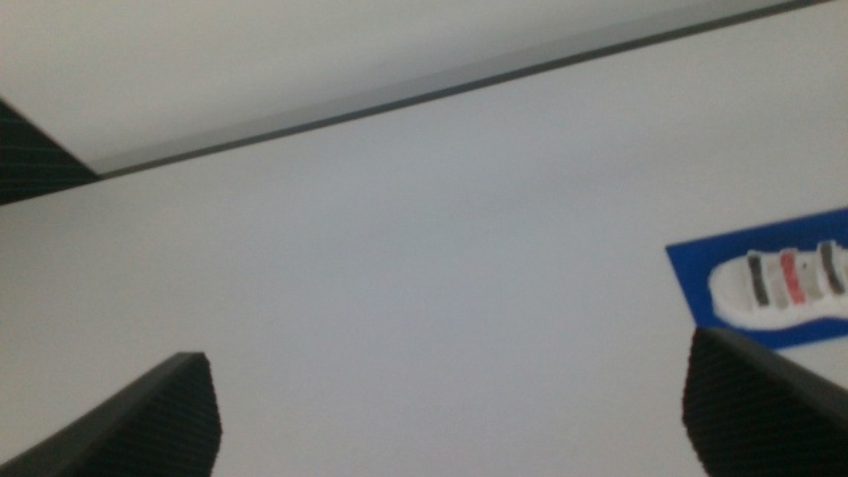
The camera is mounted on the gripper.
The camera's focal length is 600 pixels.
Distance between end-effector fingertips and the shoe located at [783, 281]?
Options: 429 millimeters | 908 millimeters | 1922 millimeters | 203 millimeters
429 millimeters
